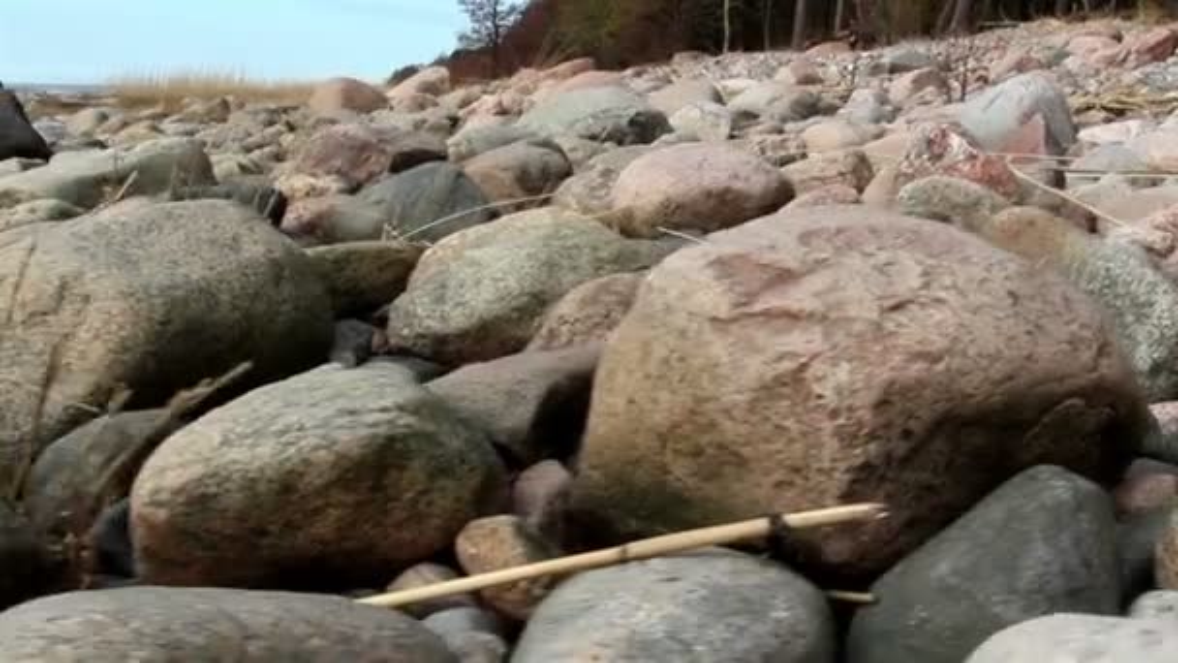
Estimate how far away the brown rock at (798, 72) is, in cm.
1278.1
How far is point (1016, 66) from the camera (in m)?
11.203
